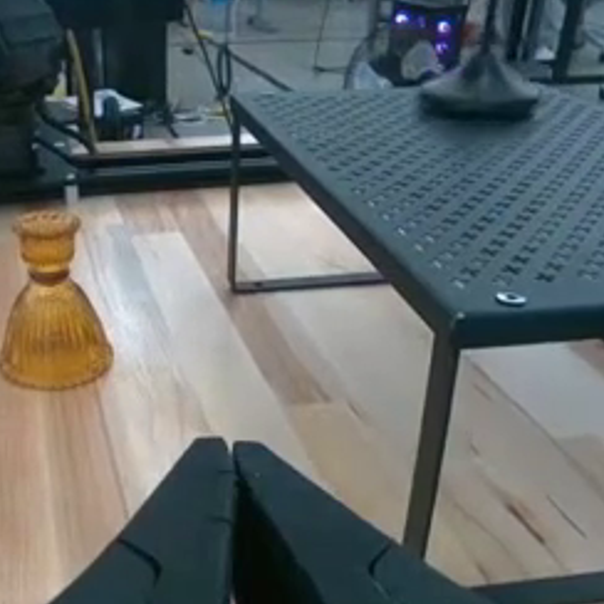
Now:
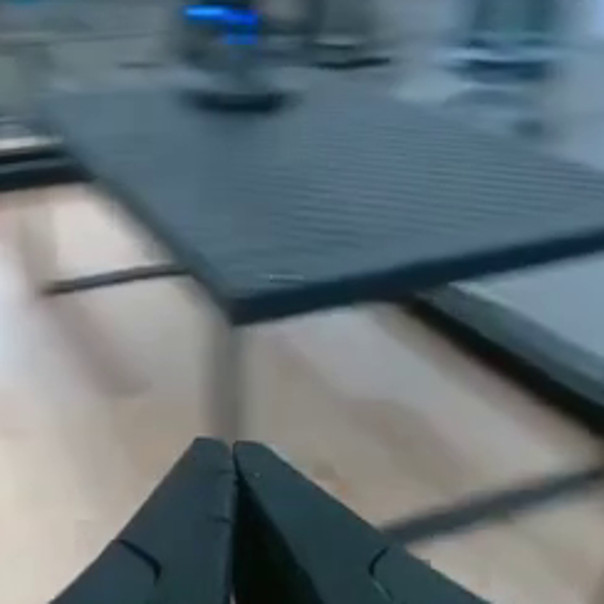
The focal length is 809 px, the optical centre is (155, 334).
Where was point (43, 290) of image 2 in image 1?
[230, 289]
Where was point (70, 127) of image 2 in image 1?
[273, 128]
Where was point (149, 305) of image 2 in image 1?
[339, 315]
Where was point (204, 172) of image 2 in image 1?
[423, 184]
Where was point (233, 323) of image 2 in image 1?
[454, 343]
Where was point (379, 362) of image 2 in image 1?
[584, 400]
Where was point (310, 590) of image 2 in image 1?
on the gripper
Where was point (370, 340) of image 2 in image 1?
[573, 375]
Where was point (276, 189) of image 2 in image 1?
[501, 208]
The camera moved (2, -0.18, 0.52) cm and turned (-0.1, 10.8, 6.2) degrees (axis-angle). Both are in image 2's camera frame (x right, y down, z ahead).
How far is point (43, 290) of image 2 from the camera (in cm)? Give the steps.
In image 1: (230, 289)
Lens distortion: small
Corrected for the turn = (230, 289) rotated by (0.1, -10.8, -6.2) degrees = (72, 288)
Disparity in x = 72 − 43 = 29 px
Pixels from centre = 72 − 155 = -83 px
Depth = (focal length × move right − pixels from centre × move ahead) ÷ disparity = (809 × 2 − (-83) × 0.52) ÷ 29 = (1618 − (-43.16)) ÷ 29 = 1661.16 ÷ 29 = 57.3 cm
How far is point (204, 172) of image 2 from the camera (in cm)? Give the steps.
In image 1: (423, 184)
Lens distortion: small
Corrected for the turn = (423, 184) rotated by (0.1, -10.8, -6.2) degrees = (245, 170)
Disparity in x = 245 − 204 = 41 px
Pixels from centre = 245 − 155 = 90 px
Depth = (focal length × move right − pixels from centre × move ahead) ÷ disparity = (809 × 2 − 90 × 0.52) ÷ 41 = (1618 − 46.8) ÷ 41 = 1571.2 ÷ 41 = 38.3 cm
